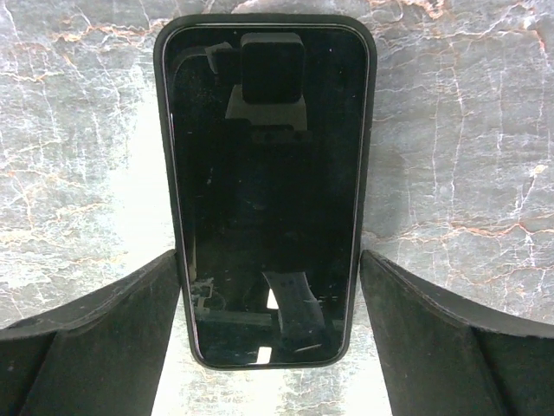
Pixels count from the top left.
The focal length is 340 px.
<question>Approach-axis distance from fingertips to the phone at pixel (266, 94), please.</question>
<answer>29 mm or so.</answer>
